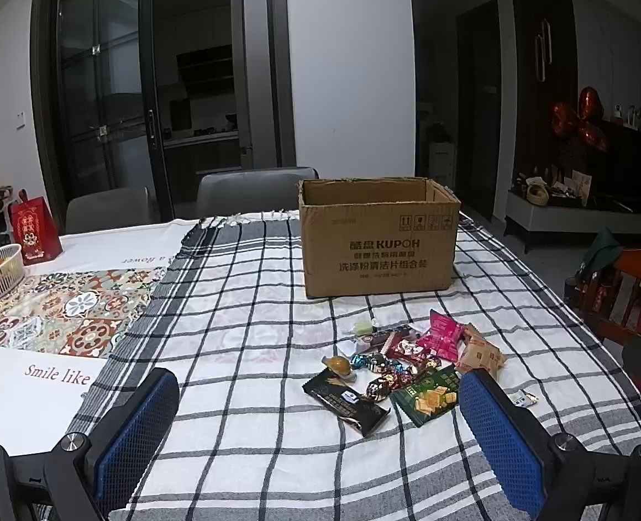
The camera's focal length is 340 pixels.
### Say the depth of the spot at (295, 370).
383 millimeters.

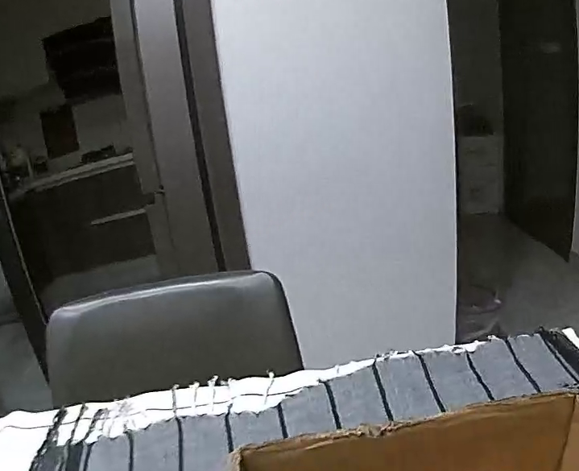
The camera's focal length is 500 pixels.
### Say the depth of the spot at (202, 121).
1256 millimeters.

